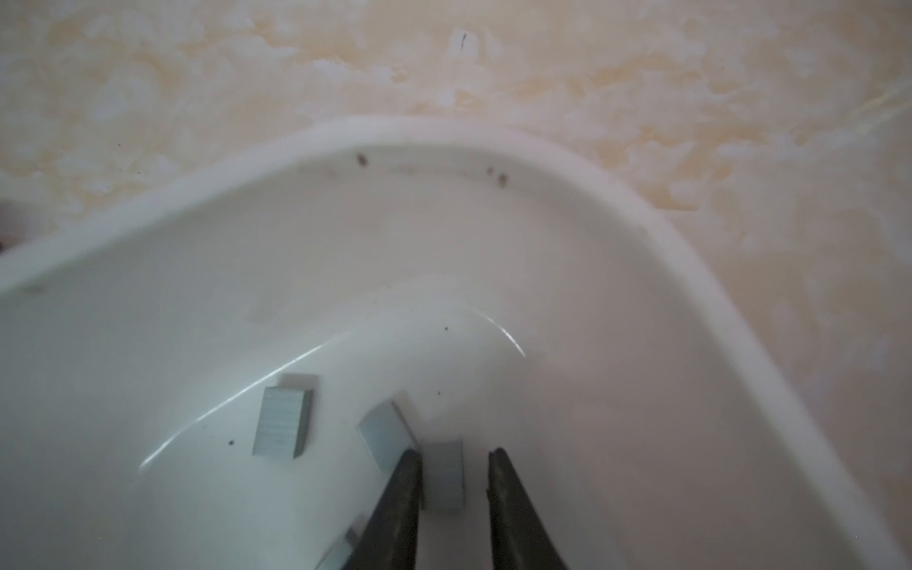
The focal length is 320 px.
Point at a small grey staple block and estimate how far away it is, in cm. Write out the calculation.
Position in the image: (280, 438)
Endpoints: (259, 419), (308, 426)
Apparent span = sqrt((308 - 259)^2 + (426 - 419)^2) = 49 px
True span: about 1.5 cm
Distance = focal length * true span / apparent span = 320 * 1.5 / 49 = 9.8 cm
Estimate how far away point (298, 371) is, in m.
0.10
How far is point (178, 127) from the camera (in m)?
0.12
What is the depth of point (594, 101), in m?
0.13
